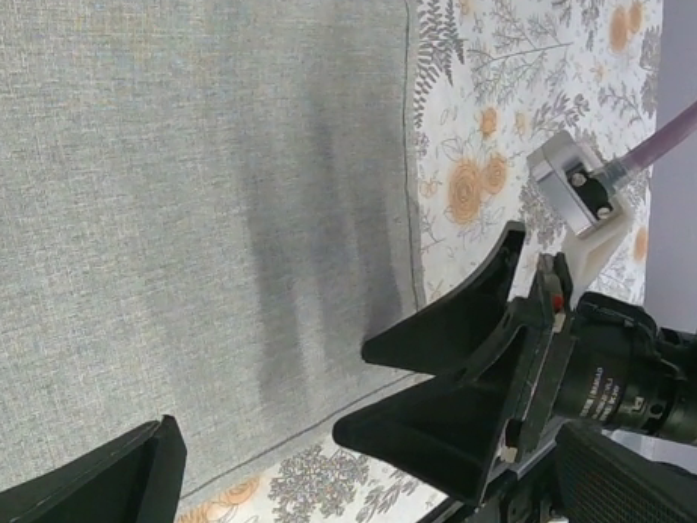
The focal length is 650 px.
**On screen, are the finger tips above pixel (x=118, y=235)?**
no

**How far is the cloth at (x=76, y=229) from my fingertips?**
17.6 centimeters

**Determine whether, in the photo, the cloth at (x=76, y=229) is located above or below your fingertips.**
above

